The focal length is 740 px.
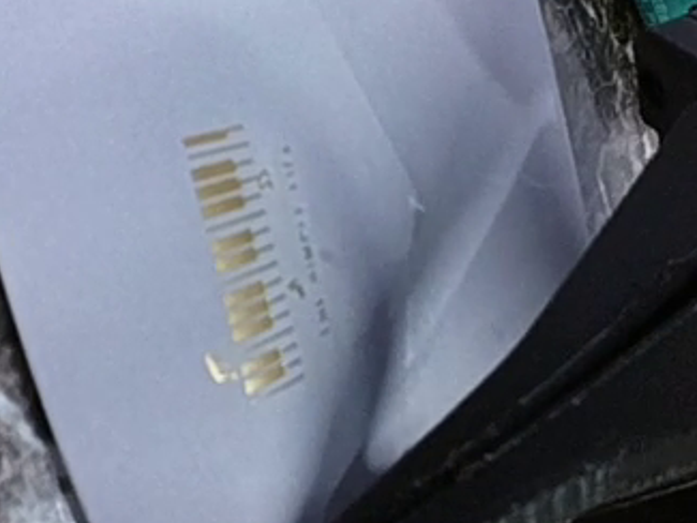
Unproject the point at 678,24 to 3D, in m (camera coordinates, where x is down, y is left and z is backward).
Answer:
(-0.038, -0.052, -0.105)

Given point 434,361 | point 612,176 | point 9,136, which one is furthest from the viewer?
point 612,176

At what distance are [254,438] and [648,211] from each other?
0.185 feet

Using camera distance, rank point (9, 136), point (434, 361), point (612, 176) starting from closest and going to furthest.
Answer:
point (9, 136)
point (434, 361)
point (612, 176)

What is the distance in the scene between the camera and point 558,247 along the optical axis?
0.460 feet

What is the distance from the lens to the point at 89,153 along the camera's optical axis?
0.250 feet

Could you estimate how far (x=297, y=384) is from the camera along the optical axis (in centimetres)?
9.4

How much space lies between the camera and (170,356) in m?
0.082

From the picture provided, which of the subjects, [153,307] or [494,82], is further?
[494,82]

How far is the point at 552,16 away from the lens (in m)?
0.147

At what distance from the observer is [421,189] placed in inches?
4.43

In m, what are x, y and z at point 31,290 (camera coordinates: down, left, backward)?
(0.003, 0.033, -0.071)

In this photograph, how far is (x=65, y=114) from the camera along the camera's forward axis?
0.074 m

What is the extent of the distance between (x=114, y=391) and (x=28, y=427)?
11mm

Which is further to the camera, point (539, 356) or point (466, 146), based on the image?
point (466, 146)

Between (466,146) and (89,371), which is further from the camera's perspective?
(466,146)

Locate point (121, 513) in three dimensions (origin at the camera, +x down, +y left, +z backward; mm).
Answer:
(28, 25, -76)

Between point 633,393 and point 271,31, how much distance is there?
64 mm

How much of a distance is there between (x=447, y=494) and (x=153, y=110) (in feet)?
0.184

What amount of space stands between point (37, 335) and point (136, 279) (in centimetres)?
1.3

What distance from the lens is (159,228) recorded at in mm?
82

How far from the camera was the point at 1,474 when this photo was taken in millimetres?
68

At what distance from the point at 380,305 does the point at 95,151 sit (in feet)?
0.153
